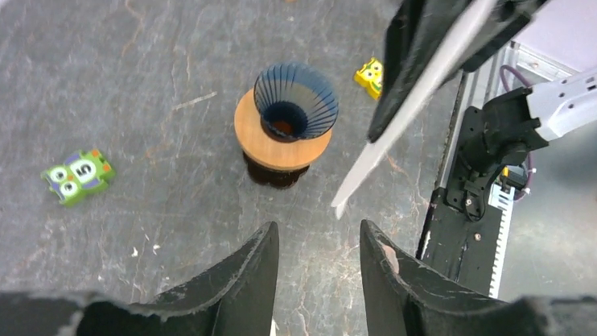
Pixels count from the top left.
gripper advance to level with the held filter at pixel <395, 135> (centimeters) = 5
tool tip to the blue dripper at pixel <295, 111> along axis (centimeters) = 27
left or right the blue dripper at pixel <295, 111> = left
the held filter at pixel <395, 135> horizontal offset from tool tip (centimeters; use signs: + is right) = +4
